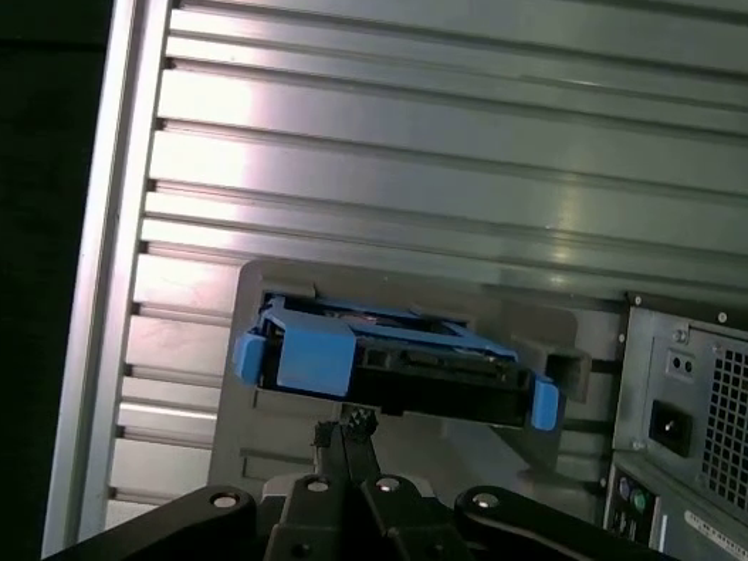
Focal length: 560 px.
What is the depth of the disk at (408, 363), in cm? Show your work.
True size ≈ 11.5 cm
Endpoints: (238, 337), (559, 387)
Apparent size = sqrt((559 - 238)^2 + (387 - 337)^2) = 325 px
Distance from the camera = focal length * true size / apparent size = 560 * 11.5 / 325 = 19.8 cm
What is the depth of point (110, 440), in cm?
35.5
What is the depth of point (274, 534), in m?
0.091
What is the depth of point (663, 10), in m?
0.364
